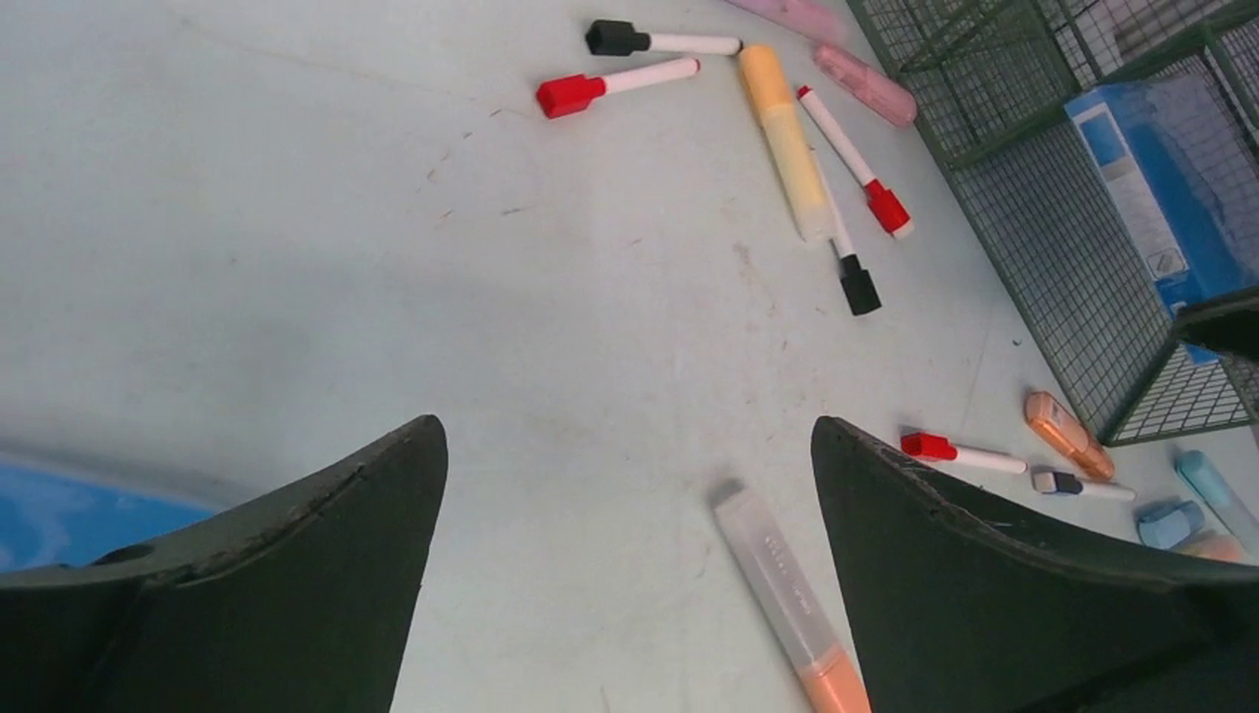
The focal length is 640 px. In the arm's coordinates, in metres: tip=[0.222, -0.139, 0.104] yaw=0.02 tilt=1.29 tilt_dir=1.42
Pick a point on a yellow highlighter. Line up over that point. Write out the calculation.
Yellow highlighter: at (766, 85)
Going straight down, the gripper lands at: (492, 493)
Gap right in the image ≈ 0.134 m
Gap up in the image ≈ 0.232 m
Image right, in the arm's axes = (cos(yaw), sin(yaw)) = (cos(0.02), sin(0.02)) = (1.000, 0.020)
Image up, in the arm's axes = (-sin(yaw), cos(yaw)) = (-0.020, 1.000)
Move = gap right * image right + gap up * image up = 0.134 * (1.000, 0.020) + 0.232 * (-0.020, 1.000) = (0.129, 0.235) m
New position = tip + move = (0.222, -0.139) + (0.129, 0.235) = (0.351, 0.096) m
Distance to move = sqrt(0.129^2 + 0.235^2) = 0.268 m
Already lined up (within 0.02 m)? 0.268 >= 0.02, so no
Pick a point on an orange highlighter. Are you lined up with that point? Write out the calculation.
Orange highlighter: at (746, 520)
Going straight down, the gripper lands at: (492, 493)
Gap right in the image ≈ 0.106 m
Gap up in the image ≈ -0.005 m
Image right, in the arm's axes = (cos(yaw), sin(yaw)) = (cos(0.02), sin(0.02)) = (1.000, 0.020)
Image up, in the arm's axes = (-sin(yaw), cos(yaw)) = (-0.020, 1.000)
Move = gap right * image right + gap up * image up = 0.106 * (1.000, 0.020) + (-0.005) * (-0.020, 1.000) = (0.106, -0.003) m
New position = tip + move = (0.222, -0.139) + (0.106, -0.003) = (0.328, -0.142) m
Distance to move = sqrt(0.106^2 + (-0.003)^2) = 0.106 m
Lined up (within 0.02 m)? 0.106 >= 0.02, so no
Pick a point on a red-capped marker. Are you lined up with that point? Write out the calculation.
Red-capped marker: at (566, 95)
Going straight down, the gripper lands at: (492, 493)
Gap right in the image ≈ 0.017 m
Gap up in the image ≈ 0.176 m
Image right, in the arm's axes = (cos(yaw), sin(yaw)) = (cos(0.02), sin(0.02)) = (1.000, 0.020)
Image up, in the arm's axes = (-sin(yaw), cos(yaw)) = (-0.020, 1.000)
Move = gap right * image right + gap up * image up = 0.017 * (1.000, 0.020) + 0.176 * (-0.020, 1.000) = (0.013, 0.176) m
New position = tip + move = (0.222, -0.139) + (0.013, 0.176) = (0.235, 0.037) m
Distance to move = sqrt(0.013^2 + 0.176^2) = 0.176 m
Lined up (within 0.02 m)? 0.176 >= 0.02, so no
